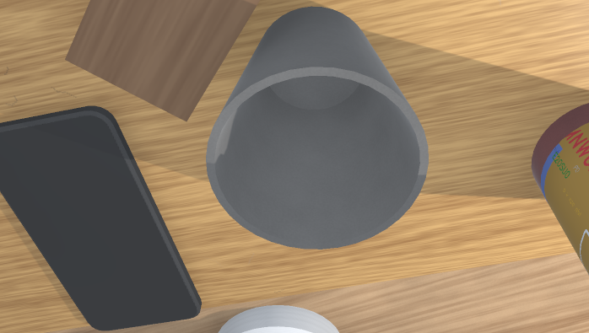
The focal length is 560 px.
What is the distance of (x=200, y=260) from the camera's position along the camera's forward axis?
1.132 ft

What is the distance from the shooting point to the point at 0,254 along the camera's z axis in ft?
1.128

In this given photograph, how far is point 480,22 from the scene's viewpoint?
25.4cm

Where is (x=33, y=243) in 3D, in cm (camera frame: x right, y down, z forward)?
(-15.6, 4.6, 33.8)

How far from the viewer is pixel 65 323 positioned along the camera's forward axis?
1.249 feet

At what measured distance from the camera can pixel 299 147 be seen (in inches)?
10.07

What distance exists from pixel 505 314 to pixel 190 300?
210 millimetres

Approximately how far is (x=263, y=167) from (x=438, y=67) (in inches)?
4.00

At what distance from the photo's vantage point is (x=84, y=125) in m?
0.280

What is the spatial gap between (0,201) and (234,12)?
0.202 metres

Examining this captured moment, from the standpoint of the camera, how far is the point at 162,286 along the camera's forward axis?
0.347 meters

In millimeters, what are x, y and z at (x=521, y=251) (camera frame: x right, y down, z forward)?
(139, 52, 337)

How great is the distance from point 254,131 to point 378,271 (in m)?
0.153

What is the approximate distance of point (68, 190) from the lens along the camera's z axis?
0.997 ft
